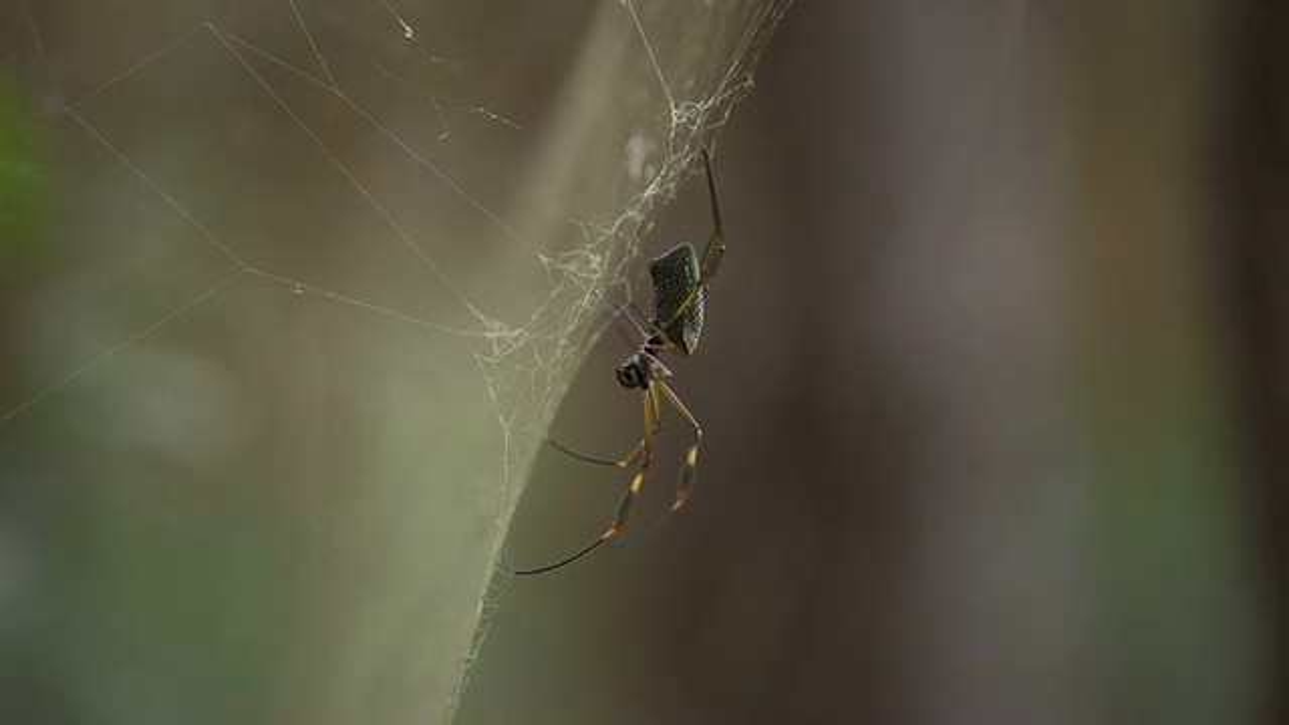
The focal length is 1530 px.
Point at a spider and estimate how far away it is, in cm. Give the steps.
Pixel: (649, 367)
Opposite edges: (589, 552), (705, 150)
Size in pixels = √((705 - 589)² + (552 - 150)²) = 418 px
Actual size ≈ 9.2 cm
Depth = focal length · actual size / size in pixels = 1530 · 9.2 / 418 = 33.7 cm
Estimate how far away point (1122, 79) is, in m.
0.398
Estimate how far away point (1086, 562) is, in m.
0.404
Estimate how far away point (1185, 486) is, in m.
0.403
